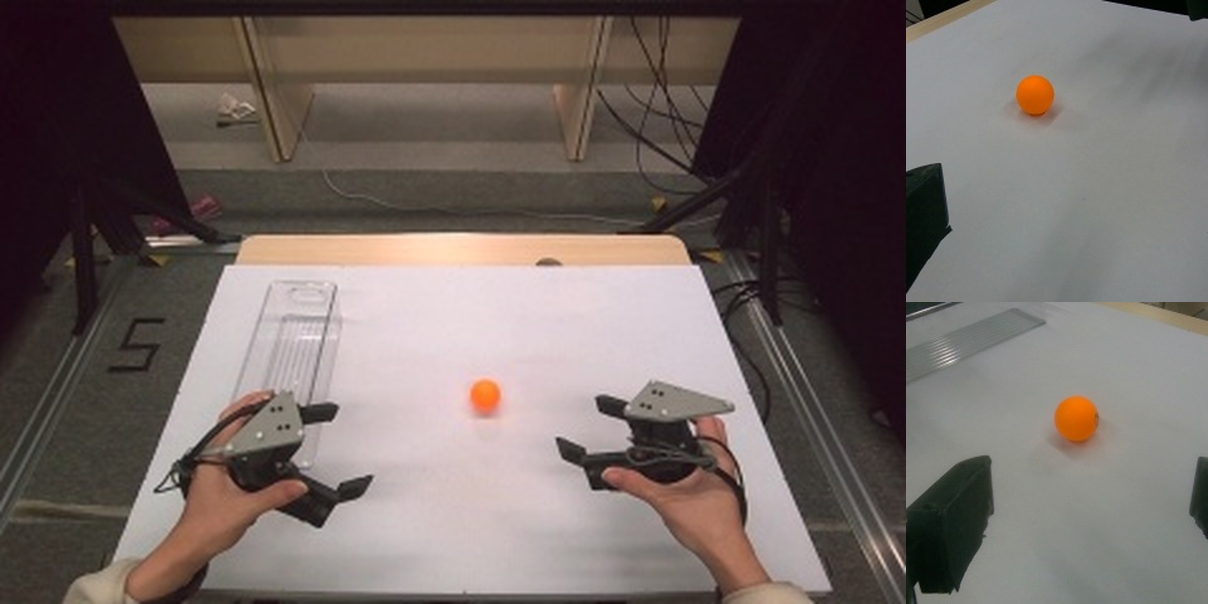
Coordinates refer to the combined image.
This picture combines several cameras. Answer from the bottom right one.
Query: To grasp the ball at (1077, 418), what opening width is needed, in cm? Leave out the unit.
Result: 3.8
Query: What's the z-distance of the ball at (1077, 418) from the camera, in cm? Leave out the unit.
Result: 23.5
